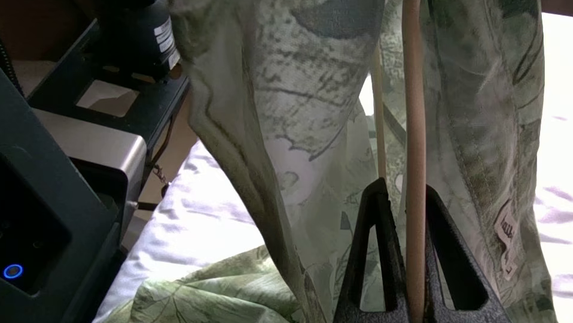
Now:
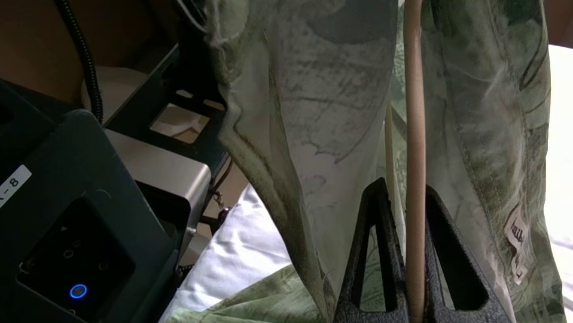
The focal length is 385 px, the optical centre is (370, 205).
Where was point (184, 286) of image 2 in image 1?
[130, 257]
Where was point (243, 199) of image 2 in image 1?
[183, 168]
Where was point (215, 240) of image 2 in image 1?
[158, 210]
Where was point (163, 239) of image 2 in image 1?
[101, 210]
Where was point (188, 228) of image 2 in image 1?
[127, 201]
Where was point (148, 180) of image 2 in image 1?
[77, 153]
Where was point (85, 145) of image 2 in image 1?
out of view
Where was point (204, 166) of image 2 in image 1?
[138, 138]
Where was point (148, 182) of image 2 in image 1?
[76, 156]
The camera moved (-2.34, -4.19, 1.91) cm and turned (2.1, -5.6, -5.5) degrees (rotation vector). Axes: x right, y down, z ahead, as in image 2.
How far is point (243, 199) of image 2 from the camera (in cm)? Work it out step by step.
Match in image 1: (183, 168)
Lens distortion: small
Without the rotation = (183, 168) rotated by (-2.1, 5.6, 5.5) degrees = (232, 168)
Disparity in y = 168 - 199 = -31 px
Pixels from centre = 168 - 205 = -37 px
Depth = (focal length * move down - pixels from centre * move ahead) / disparity = (385 * (-4.19) - (-37) * 1.91) / (-31) = (-1613.15 - (-70.67)) / (-31) = -1542.48 / (-31) = 49.8 cm
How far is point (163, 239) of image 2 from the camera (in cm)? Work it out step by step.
Match in image 1: (101, 210)
Lens distortion: small
Without the rotation = (101, 210) rotated by (-2.1, 5.6, 5.5) degrees = (154, 201)
Disparity in y = 201 - 239 = -38 px
Pixels from centre = 201 - 205 = -4 px
Depth = (focal length * move down - pixels from centre * move ahead) / disparity = (385 * (-4.19) - (-4) * 1.91) / (-38) = (-1613.15 - (-7.64)) / (-38) = -1605.51 / (-38) = 42.3 cm
